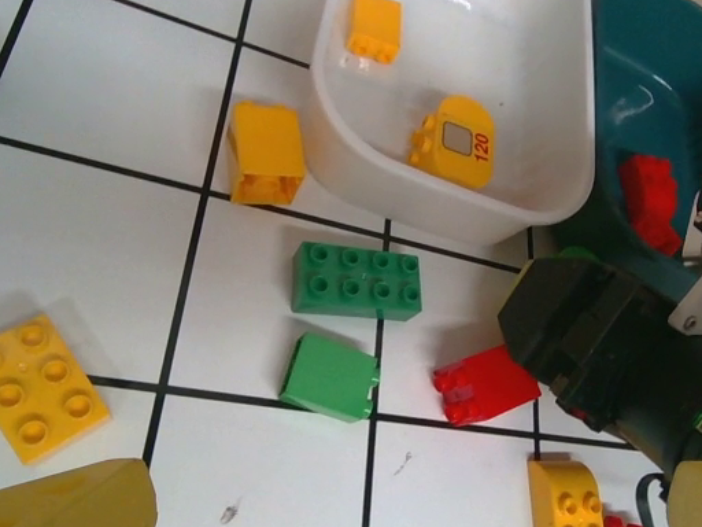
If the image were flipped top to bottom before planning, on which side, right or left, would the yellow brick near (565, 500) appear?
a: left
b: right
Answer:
b
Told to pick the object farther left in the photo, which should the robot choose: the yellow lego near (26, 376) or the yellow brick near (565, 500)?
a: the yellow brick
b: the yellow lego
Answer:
b
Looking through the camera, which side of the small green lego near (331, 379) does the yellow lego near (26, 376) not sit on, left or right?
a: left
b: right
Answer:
b
